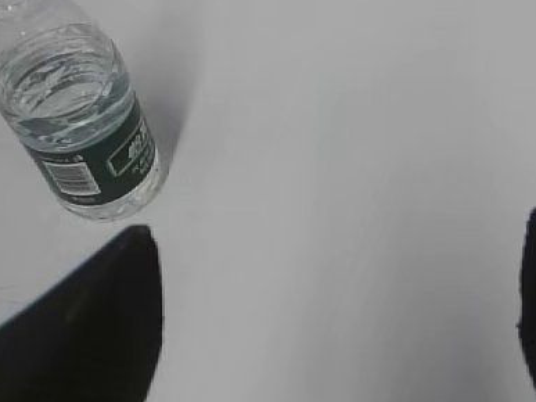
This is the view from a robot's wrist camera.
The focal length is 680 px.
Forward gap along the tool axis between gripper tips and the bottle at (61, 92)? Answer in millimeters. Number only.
192
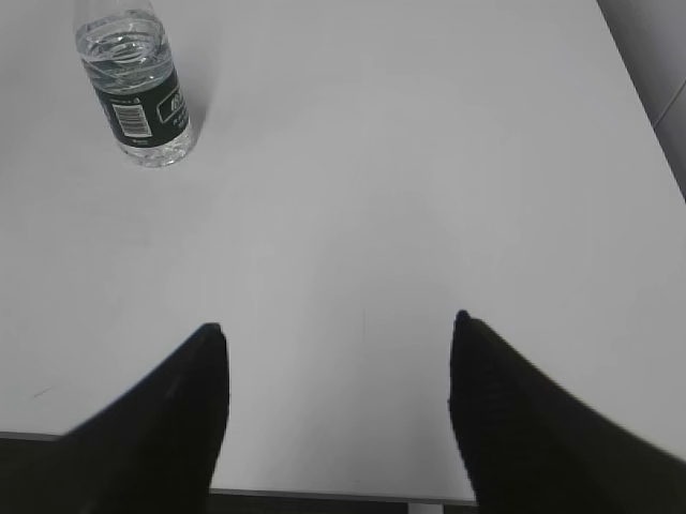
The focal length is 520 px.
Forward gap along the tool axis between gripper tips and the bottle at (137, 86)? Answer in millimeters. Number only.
285
